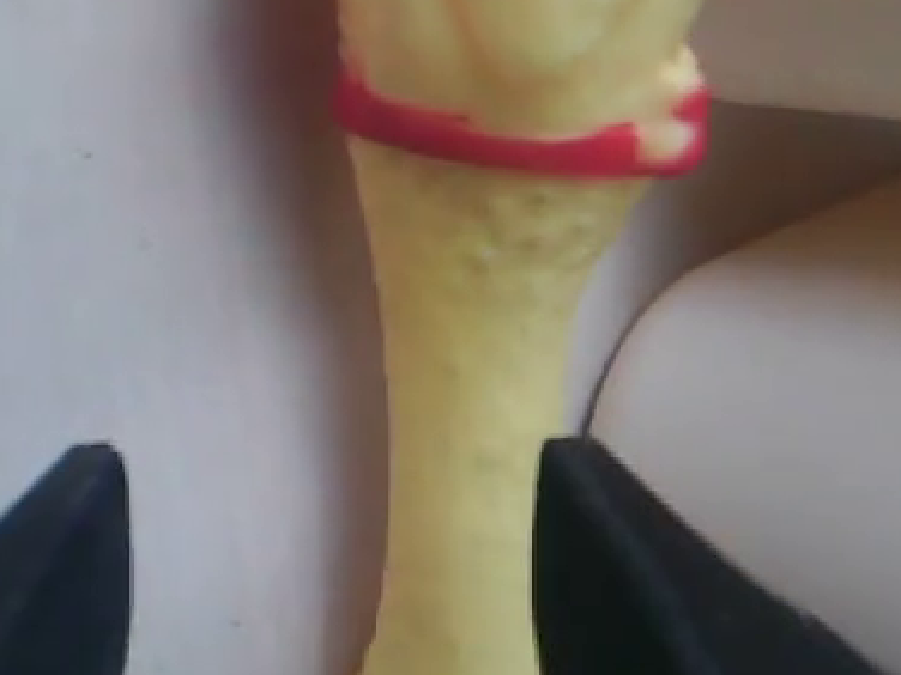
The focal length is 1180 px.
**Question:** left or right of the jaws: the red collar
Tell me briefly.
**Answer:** Right, that's it.

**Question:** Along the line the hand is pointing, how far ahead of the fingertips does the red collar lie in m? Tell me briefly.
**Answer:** Roughly 0.025 metres.

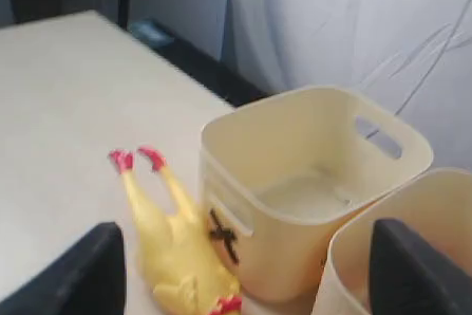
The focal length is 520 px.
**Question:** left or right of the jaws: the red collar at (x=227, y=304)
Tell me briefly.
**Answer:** Left, that's it.

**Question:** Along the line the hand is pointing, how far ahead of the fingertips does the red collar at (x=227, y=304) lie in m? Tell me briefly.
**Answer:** Roughly 0.286 metres.

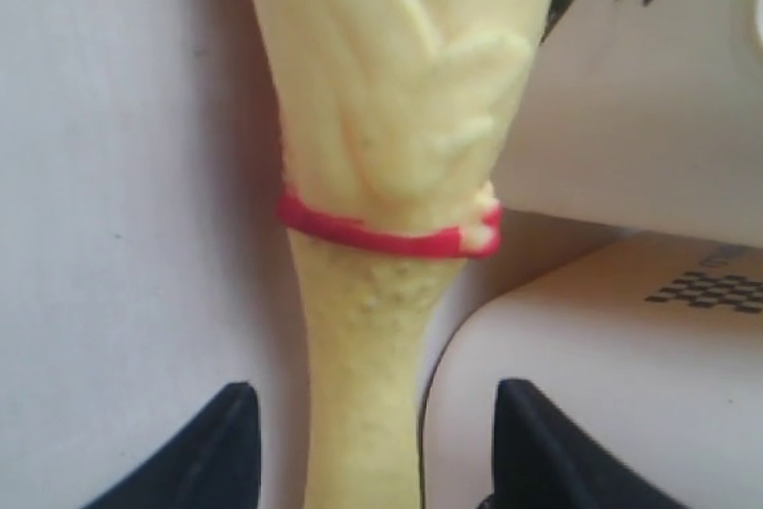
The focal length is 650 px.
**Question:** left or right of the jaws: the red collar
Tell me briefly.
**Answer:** Right, that's it.

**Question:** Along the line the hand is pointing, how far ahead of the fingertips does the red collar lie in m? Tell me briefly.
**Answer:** Roughly 0.011 metres.

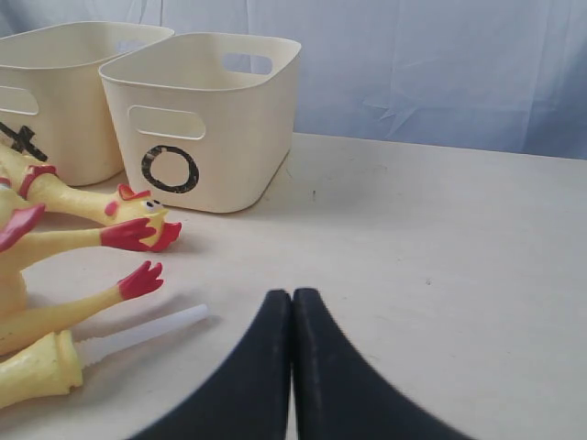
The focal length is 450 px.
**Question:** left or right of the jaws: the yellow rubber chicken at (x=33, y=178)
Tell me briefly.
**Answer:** Left, that's it.

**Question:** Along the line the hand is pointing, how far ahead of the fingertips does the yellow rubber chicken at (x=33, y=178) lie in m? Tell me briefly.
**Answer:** Roughly 0.328 metres.

